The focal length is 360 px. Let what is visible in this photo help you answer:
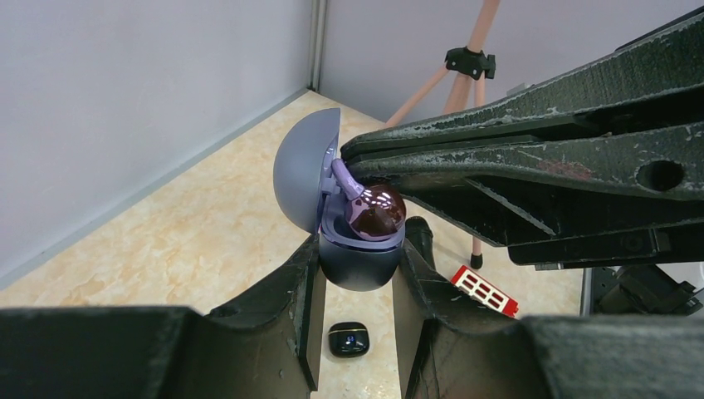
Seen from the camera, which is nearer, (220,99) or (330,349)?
(330,349)

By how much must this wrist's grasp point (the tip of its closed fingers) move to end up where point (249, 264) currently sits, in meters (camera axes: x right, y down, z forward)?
(-0.163, 0.079, 0.390)

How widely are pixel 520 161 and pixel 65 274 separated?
0.598 m

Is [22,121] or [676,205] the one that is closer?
[676,205]

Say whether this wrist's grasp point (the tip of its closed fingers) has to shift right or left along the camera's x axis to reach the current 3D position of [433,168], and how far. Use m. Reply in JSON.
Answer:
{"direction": "right", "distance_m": 0.021}

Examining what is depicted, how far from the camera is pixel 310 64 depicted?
93.1 cm

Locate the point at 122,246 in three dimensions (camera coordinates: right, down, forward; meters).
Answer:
(-0.348, 0.069, 0.526)

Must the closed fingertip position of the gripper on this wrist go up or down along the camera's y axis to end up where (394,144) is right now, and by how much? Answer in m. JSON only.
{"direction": "up", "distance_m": 0.035}

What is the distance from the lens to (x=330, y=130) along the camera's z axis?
0.123 m

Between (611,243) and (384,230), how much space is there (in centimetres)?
7.6

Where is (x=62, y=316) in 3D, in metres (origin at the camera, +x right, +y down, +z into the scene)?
(-0.028, 0.011, 0.034)

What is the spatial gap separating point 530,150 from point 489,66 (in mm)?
445

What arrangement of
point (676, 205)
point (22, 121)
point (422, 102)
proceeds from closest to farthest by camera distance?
point (676, 205)
point (22, 121)
point (422, 102)

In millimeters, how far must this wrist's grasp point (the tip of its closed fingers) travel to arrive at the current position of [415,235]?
445

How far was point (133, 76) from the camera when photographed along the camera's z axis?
1.732 ft

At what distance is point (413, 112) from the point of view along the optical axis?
34.50 inches

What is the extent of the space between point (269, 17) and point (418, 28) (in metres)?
0.313

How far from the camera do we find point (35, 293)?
0.458 m

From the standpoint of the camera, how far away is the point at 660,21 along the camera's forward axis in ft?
1.872

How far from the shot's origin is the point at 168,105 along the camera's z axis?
0.606 m

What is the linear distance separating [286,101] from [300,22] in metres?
0.182

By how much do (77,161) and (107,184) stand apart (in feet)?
0.214

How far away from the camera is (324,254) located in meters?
0.116

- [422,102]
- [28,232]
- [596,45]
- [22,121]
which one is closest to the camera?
[22,121]

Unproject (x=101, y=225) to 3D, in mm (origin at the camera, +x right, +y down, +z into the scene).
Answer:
(-393, 40, 545)

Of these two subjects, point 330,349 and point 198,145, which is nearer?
point 330,349

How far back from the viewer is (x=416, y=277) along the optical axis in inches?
3.83
